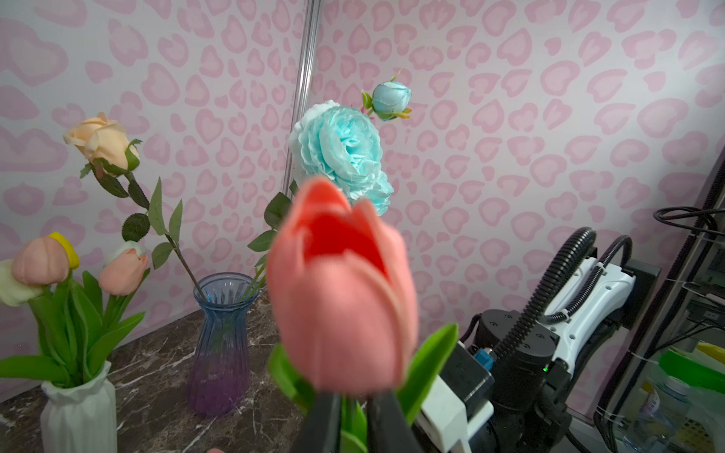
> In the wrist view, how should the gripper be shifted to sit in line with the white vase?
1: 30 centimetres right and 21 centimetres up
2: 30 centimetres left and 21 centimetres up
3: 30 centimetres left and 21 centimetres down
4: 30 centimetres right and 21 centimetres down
3
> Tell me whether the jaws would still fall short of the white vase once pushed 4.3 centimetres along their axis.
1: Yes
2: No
1
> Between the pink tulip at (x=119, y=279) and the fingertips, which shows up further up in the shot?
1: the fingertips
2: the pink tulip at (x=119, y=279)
2
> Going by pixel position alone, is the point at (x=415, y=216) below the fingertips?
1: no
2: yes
1
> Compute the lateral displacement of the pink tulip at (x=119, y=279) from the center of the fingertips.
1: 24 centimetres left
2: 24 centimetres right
1
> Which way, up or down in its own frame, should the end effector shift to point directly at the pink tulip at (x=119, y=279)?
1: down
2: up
1
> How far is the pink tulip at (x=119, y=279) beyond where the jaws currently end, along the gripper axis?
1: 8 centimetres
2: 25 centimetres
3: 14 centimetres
3
